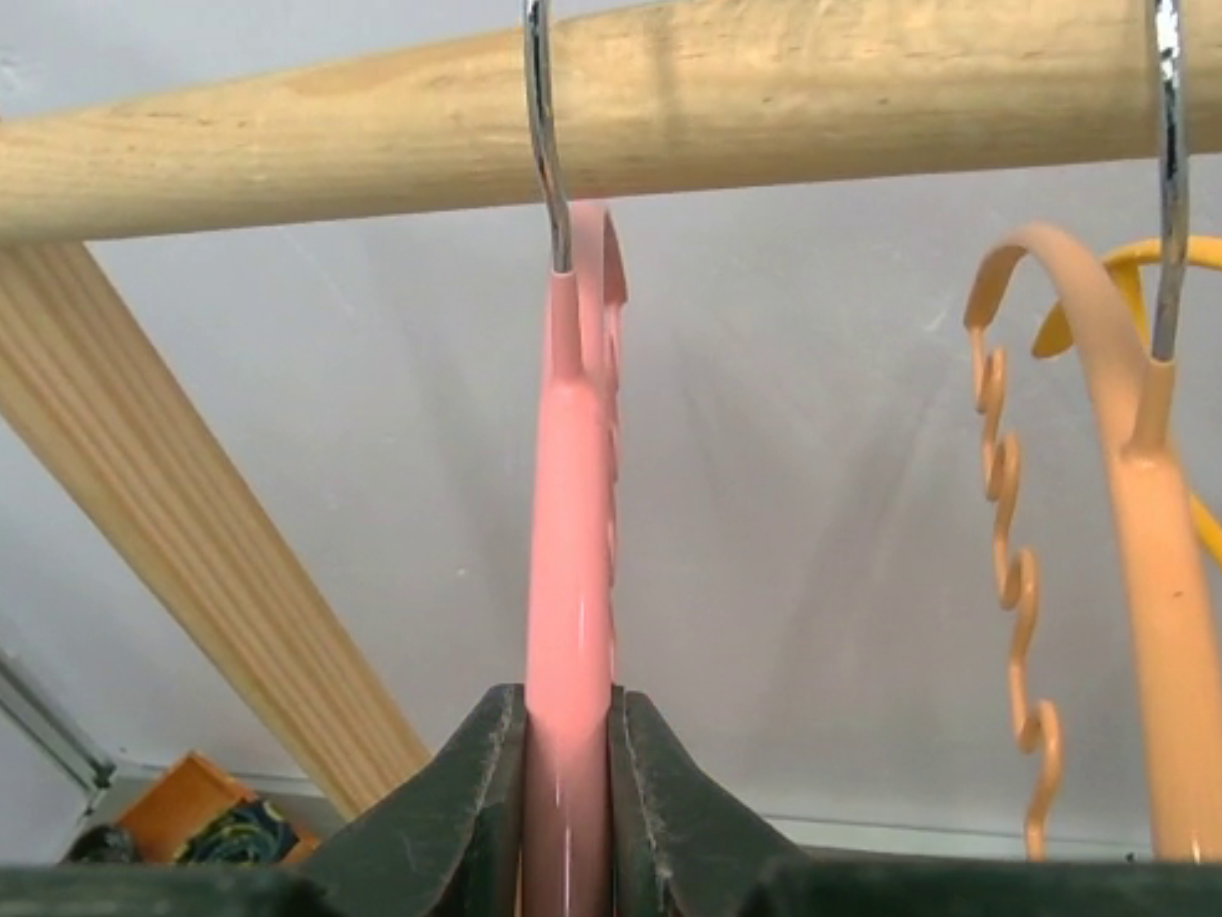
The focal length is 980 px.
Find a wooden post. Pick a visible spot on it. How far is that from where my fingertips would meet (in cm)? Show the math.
Where the fingertips would meet: at (565, 711), depth ≈ 14.9 cm
Wooden post: at (122, 460), depth ≈ 29.7 cm
Forward = object depth - fingertip depth = 29.7 - 14.9 = 14.8 cm
Right of the fingertips ≈ -13.8 cm
Down from the fingertips ≈ -5.9 cm
Straight-line distance = √(forward² + right² + down²) = √(14.8² + (-13.8)² + (-5.9)²) = 21.1 cm
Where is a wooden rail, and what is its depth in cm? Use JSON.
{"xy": [793, 88], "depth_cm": 13.7}
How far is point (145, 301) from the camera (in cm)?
52.4
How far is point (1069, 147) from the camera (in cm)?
13.0
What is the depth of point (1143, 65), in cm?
11.7
